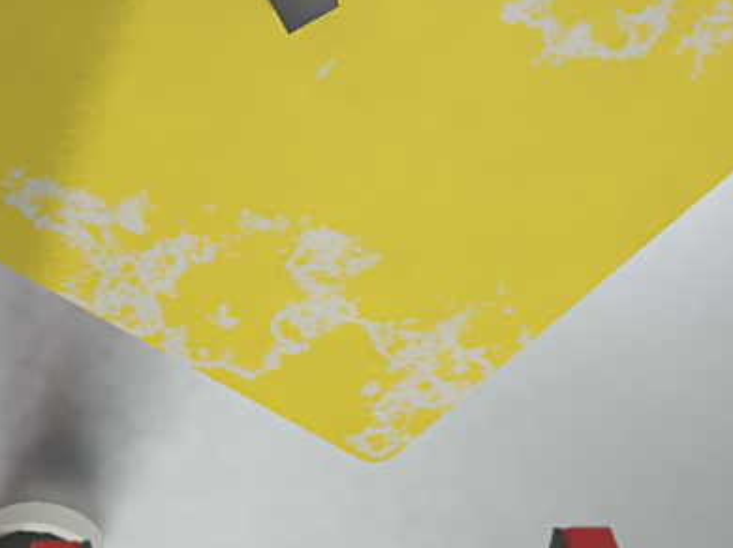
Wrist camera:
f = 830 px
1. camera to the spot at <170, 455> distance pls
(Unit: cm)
55.8cm.
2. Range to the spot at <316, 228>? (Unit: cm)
46.5cm.
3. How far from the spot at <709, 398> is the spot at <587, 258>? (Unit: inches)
6.2in.
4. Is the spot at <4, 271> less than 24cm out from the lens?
No.
